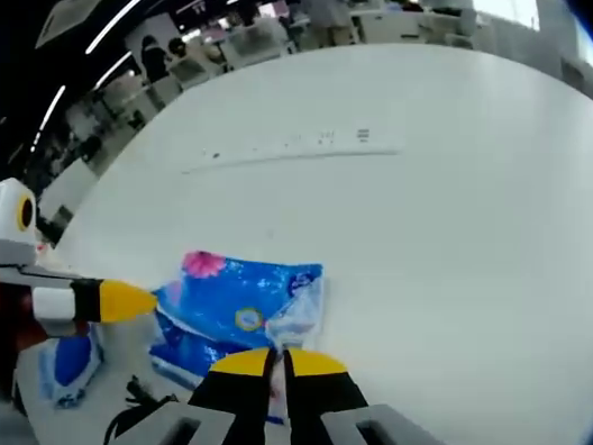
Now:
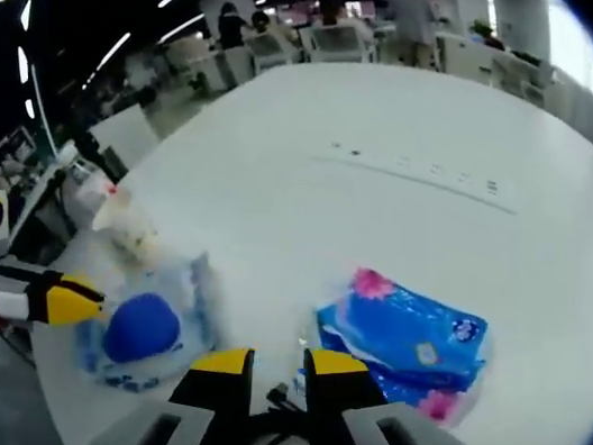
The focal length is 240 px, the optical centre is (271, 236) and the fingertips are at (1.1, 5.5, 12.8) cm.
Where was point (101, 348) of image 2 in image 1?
[54, 377]
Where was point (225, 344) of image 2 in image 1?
[109, 353]
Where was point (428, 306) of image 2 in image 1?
[262, 270]
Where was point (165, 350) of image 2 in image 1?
[85, 367]
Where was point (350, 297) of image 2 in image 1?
[186, 279]
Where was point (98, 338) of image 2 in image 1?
[52, 370]
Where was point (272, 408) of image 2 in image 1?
[130, 403]
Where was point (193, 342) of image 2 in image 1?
[97, 354]
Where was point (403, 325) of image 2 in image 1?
[230, 294]
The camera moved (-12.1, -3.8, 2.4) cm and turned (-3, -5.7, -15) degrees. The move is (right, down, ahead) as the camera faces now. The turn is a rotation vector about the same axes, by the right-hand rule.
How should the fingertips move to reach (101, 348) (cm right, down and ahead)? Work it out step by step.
In image 1: (54, 377)
Lens distortion: too large to triangulate
Estimated depth: about 20.8 cm
Right of the camera: about -20.3 cm
Down from the camera: about 13.4 cm
From the fingertips = (right, down, depth) - fingertips = (-20.3, 13.4, 20.8) - (1.1, 5.5, 12.8) = (-21.4, 7.9, 8.0) cm
If I closed now, would that point be between the fingertips? no
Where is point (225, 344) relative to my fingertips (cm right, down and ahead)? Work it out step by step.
In image 1: (109, 353)
Lens distortion: too large to triangulate
Estimated depth: about 19.4 cm
Right of the camera: about -4.1 cm
Down from the camera: about 9.6 cm
From the fingertips = (right, down, depth) - fingertips = (-4.1, 9.6, 19.4) - (1.1, 5.5, 12.8) = (-5.2, 4.1, 6.6) cm
If I closed now, would that point be between the fingertips? no
